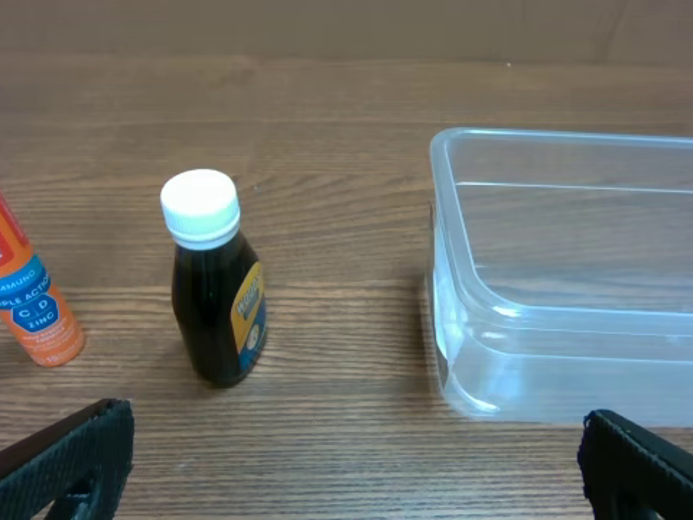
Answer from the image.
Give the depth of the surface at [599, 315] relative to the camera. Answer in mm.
170
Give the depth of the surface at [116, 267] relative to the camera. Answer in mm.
309
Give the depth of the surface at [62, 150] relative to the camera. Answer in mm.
405
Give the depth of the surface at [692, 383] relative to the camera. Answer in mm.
201
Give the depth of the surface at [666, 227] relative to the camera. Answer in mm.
291
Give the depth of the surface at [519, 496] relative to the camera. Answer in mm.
215
